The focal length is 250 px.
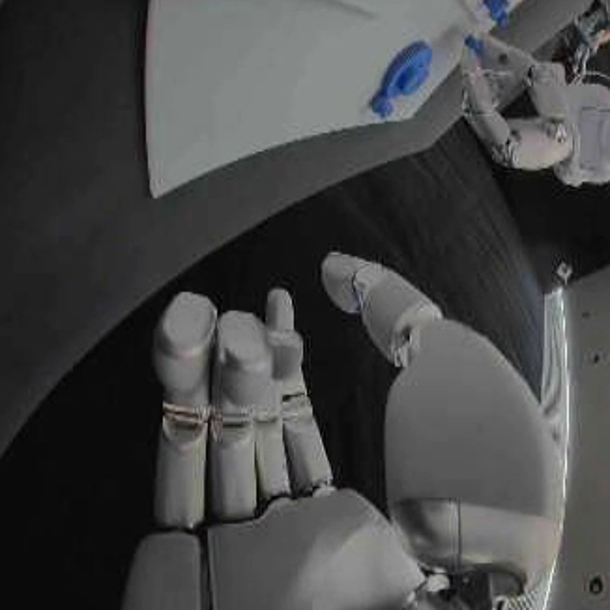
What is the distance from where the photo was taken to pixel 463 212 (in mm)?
1466

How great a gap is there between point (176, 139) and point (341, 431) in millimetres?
605

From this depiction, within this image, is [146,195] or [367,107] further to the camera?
[367,107]

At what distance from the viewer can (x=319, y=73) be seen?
16.4 centimetres

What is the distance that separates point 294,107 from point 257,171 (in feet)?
0.248

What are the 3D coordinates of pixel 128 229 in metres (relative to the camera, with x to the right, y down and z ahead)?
(-0.132, -0.048, 0.163)

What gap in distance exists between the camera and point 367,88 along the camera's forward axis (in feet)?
0.715

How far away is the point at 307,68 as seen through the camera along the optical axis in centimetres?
15.2

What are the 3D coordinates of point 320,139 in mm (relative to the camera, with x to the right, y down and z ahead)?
(15, -158, 279)

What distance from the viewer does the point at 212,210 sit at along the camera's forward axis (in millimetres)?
238

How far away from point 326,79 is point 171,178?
0.428ft

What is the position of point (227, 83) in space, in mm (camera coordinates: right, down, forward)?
(-47, -102, 124)

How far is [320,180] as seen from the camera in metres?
0.379

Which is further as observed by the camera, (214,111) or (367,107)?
(367,107)

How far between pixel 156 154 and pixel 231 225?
6.33 inches

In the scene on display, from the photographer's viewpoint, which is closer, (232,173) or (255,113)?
(255,113)

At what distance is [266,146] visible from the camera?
20.4cm

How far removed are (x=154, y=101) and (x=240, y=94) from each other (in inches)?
2.18

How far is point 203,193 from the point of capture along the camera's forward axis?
20.8 centimetres

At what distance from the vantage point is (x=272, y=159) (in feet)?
0.814

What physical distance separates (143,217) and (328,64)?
163 millimetres
